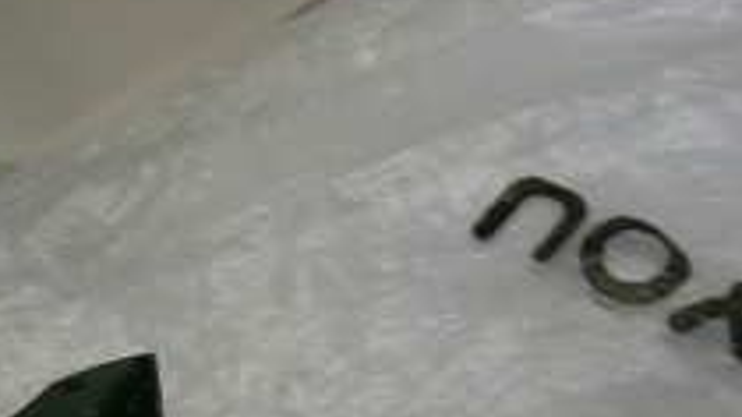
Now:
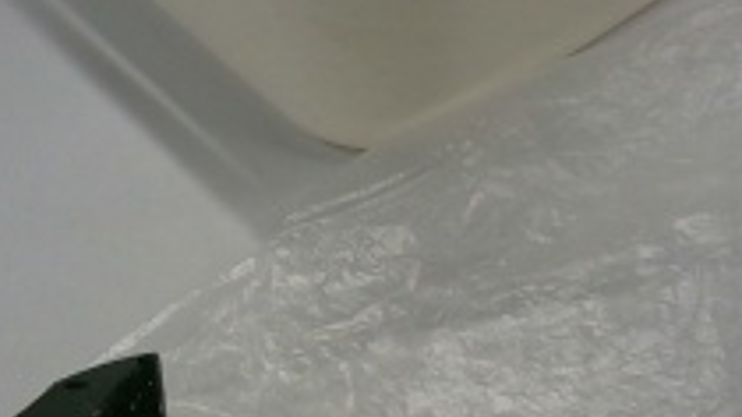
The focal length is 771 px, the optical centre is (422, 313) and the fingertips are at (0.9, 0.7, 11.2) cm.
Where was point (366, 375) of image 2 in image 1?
[16, 343]
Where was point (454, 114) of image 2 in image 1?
[97, 123]
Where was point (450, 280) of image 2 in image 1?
[90, 257]
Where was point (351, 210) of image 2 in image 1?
[3, 211]
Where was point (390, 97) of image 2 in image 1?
[29, 110]
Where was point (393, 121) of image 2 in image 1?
[46, 136]
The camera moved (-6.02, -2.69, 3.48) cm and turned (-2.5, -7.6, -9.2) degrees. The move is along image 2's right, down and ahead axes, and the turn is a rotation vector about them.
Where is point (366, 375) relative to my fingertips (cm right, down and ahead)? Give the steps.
In image 1: (16, 343)
Lens distortion: small
With the camera's turn undone = (16, 343) rotated by (2.5, 7.6, 9.2) degrees = (141, 255)
Parallax in x = 141 − 366 = -225 px
Pixels from centre = 141 − 422 = -281 px
Depth = (focal length × move right − pixels from centre × move ahead) ÷ parallax = (771 × (-6.02) − (-281) × 3.48) ÷ (-225) = (-4641.42 − (-977.88)) ÷ (-225) = -3663.54 ÷ (-225) = 16.3 cm
Right of the camera = (x − centre x) × depth ÷ focal length = (366 − 422) × 16.3 ÷ 771 = -1.2 cm
Down from the camera = (y − centre y) × depth ÷ focal length = (375 − 313) × 16.3 ÷ 771 = 1.3 cm
From the fingertips = (right, down, depth) − fingertips = (-1.2, 1.3, 16.3) − (0.9, 0.7, 11.2) = (-2.1, 0.6, 5.1) cm
Between the fingers? no
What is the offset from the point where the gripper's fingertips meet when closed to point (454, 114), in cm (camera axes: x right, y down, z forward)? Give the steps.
In image 1: (97, 123)
Lens distortion: small
With the camera's turn undone = (97, 123) rotated by (2.5, 7.6, 9.2) degrees = (243, 56)
Parallax in x = 243 − 454 = -211 px
Pixels from centre = 243 − 422 = -179 px
Depth = (focal length × move right − pixels from centre × move ahead) ÷ parallax = (771 × (-6.02) − (-179) × 3.48) ÷ (-211) = (-4641.42 − (-622.92)) ÷ (-211) = -4018.5 ÷ (-211) = 19.0 cm
Right of the camera = (x − centre x) × depth ÷ focal length = (454 − 422) × 19.0 ÷ 771 = 0.8 cm
Down from the camera = (y − centre y) × depth ÷ focal length = (114 − 313) × 19.0 ÷ 771 = -4.9 cm
From the fingertips = (right, down, depth) − fingertips = (0.8, -4.9, 19.0) − (0.9, 0.7, 11.2) = (-0.1, -5.6, 7.8) cm
Between the fingers? no
